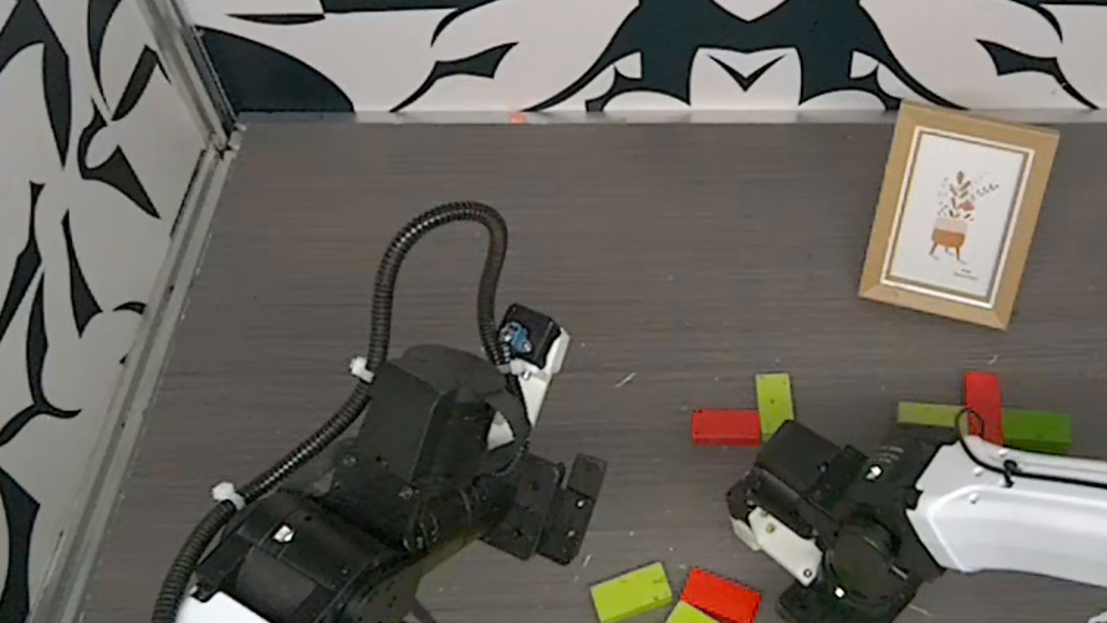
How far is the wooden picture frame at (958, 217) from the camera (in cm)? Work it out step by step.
Opposite edges: (936, 314), (979, 120)
Physical span ≈ 18.8 cm
Span in the image = √((979 − 936)² + (314 − 120)²) = 199 px
Focal length ≈ 1120 px
Depth = focal length × physical span / span in the image = 1120 × 18.8 / 199 = 105.8 cm
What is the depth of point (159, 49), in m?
1.156
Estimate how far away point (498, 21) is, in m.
1.174
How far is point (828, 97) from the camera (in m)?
1.251
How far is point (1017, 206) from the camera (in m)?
1.012
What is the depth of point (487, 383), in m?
0.589
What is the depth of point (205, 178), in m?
1.247
